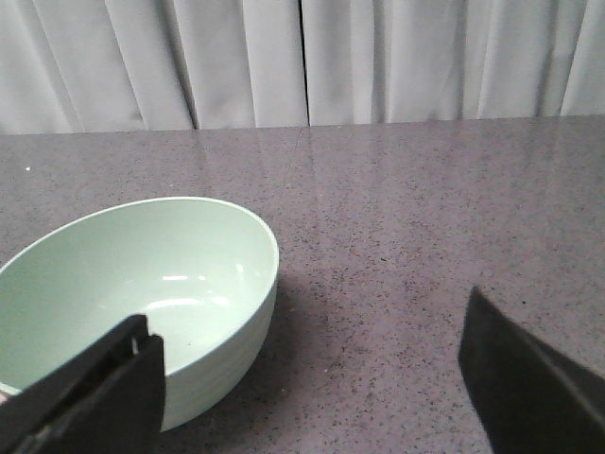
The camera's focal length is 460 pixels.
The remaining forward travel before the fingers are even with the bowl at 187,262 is 0.27 m.
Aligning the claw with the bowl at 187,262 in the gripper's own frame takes 0.10 m to the left and 0.11 m down.
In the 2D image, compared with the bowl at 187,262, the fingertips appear lower.
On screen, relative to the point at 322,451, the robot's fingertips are higher.
